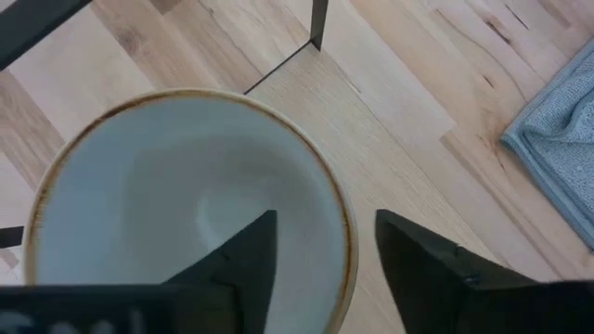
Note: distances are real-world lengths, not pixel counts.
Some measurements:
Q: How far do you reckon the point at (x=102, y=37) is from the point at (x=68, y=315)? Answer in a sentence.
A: As the crow flies, the point at (x=102, y=37) to the point at (x=68, y=315) is 0.298 meters.
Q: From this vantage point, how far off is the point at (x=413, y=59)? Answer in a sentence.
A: The point at (x=413, y=59) appears at a camera distance of 0.255 meters.
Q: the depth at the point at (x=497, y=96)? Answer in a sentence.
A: The z-distance from the camera to the point at (x=497, y=96) is 0.251 meters.
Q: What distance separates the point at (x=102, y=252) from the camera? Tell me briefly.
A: The depth at the point at (x=102, y=252) is 0.112 meters.
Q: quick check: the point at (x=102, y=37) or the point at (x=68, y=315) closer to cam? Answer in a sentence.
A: When the point at (x=102, y=37) and the point at (x=68, y=315) are compared by distance to the camera, the closer is the point at (x=68, y=315).
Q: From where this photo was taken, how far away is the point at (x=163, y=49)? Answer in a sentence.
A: From the viewpoint of this photo, the point at (x=163, y=49) is 0.259 meters away.
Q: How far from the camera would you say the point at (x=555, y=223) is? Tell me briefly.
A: The point at (x=555, y=223) is at a depth of 0.243 meters.
